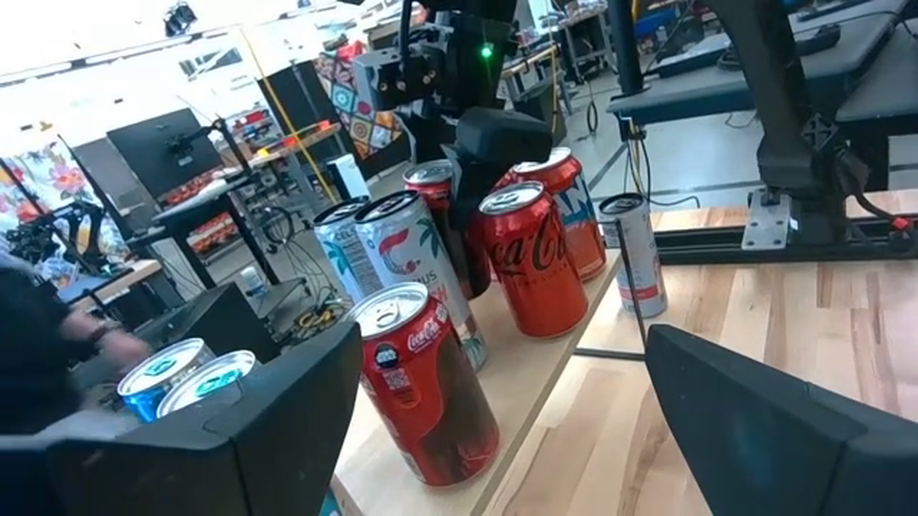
- When adding a border on one side to centre the blue-and-silver can at (145, 387), which side is left without a border, left or right?
= right
- Is the blue-and-silver can at (145, 387) closer to the image's right edge than to its left edge?
= no
